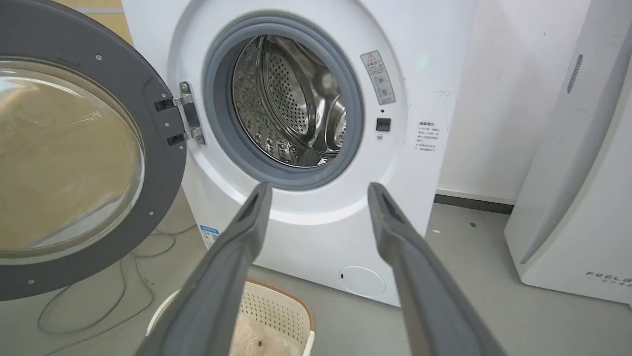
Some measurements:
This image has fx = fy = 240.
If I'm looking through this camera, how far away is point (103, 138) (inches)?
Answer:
Around 16.3 in.
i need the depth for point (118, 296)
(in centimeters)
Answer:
Around 69.1 cm.
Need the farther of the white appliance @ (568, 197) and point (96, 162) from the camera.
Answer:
The white appliance @ (568, 197) is further.
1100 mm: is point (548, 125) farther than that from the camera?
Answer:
No
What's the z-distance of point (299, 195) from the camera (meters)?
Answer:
The depth is 0.543 m.
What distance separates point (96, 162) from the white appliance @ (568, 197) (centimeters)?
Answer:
~95.5 cm
